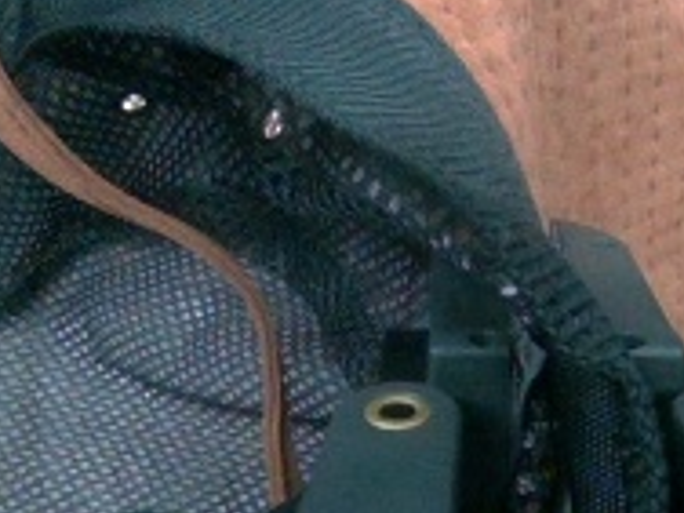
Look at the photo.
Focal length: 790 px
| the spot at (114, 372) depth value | 16.0 centimetres |
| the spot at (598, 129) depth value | 14.2 centimetres |
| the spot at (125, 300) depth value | 16.7 centimetres |
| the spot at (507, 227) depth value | 7.8 centimetres |
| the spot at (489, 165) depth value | 8.2 centimetres |
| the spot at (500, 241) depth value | 7.8 centimetres |
